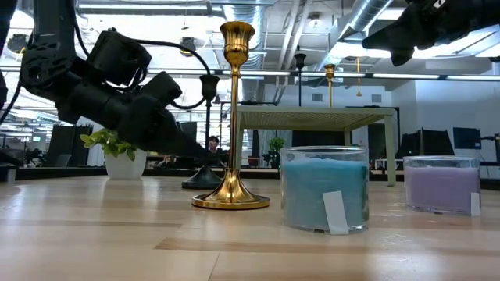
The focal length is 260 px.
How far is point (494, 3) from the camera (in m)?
0.35
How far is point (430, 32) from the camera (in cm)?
36.1
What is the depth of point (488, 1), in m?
0.35
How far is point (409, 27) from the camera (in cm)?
37.7
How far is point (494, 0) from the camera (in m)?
0.35
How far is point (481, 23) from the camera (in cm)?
36.3
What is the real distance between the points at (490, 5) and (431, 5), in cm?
8.1
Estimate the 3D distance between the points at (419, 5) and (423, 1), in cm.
1.1
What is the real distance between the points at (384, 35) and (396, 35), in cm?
1.6
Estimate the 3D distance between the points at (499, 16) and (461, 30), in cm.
4.8
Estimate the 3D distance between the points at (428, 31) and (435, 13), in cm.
2.3
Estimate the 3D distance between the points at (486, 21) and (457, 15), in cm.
11.3
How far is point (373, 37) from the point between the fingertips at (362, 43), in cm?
1.7
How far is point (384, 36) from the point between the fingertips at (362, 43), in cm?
3.1
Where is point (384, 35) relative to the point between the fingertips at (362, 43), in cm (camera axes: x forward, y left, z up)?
-1.7, -2.6, 0.5
